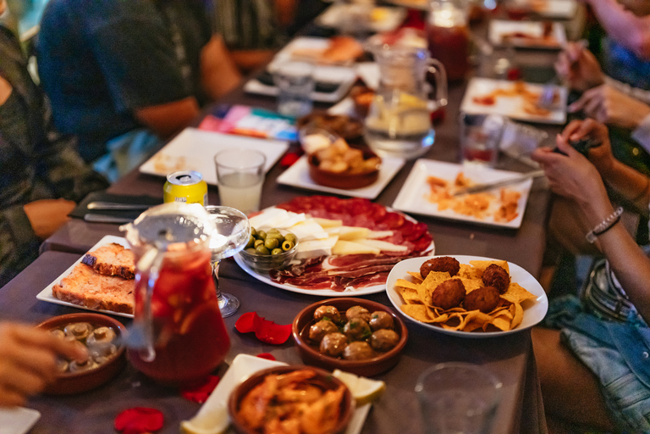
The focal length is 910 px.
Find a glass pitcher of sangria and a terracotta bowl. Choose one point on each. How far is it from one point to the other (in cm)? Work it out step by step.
Glass pitcher of sangria: pixel (174, 295), depth ≈ 100.1 cm
Terracotta bowl: pixel (342, 364), depth ≈ 105.1 cm
Offset across the image ≈ 20.3 cm
Depth offset = 105.1 - 100.1 = 5.0 cm
Straight-line distance = sqrt(offset across the image^2 + depth offset^2) = sqrt(20.3^2 + 5.0^2) = 20.9 cm
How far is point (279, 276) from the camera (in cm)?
123.3
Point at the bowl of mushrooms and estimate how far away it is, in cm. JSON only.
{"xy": [349, 336], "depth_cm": 109.3}
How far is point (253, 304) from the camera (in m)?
1.200
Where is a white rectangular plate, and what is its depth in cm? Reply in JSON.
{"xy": [204, 152], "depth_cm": 164.3}
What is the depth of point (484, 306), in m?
1.124
